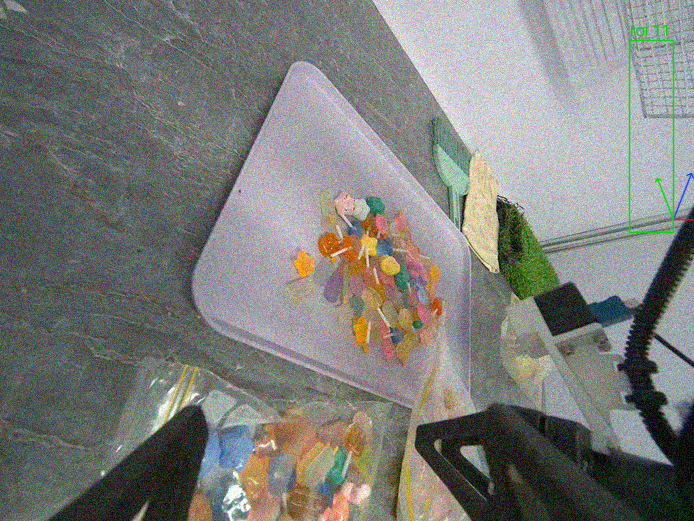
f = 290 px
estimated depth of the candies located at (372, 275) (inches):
11
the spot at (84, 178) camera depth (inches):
6
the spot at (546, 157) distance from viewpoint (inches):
26
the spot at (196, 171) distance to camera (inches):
8
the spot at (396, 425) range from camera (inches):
12
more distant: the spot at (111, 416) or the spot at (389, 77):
spot at (389, 77)
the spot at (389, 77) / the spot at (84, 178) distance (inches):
16
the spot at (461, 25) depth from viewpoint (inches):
19
